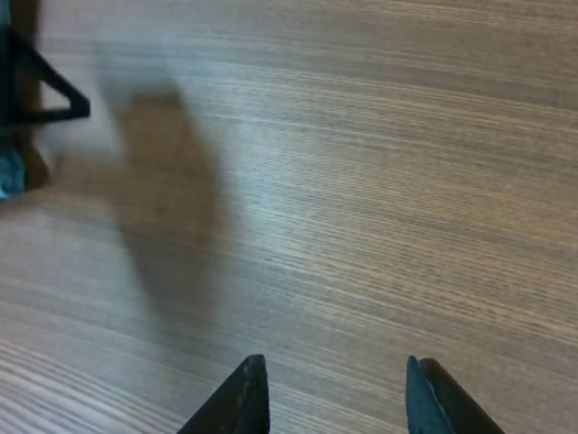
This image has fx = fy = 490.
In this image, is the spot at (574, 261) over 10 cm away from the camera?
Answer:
Yes
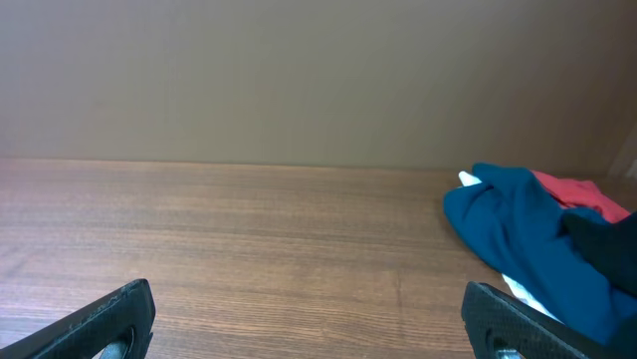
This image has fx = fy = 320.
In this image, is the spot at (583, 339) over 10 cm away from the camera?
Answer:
No
